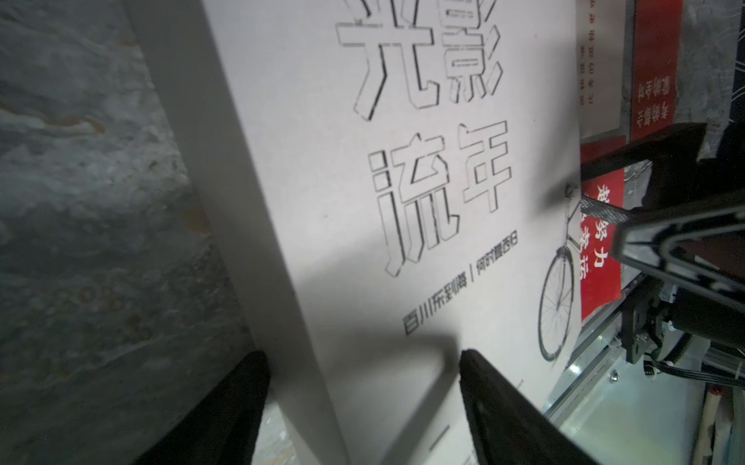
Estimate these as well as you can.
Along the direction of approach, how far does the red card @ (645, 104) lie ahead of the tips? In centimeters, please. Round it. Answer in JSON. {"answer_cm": 20}
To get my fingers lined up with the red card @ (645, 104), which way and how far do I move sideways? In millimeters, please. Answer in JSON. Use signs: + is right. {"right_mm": 261}
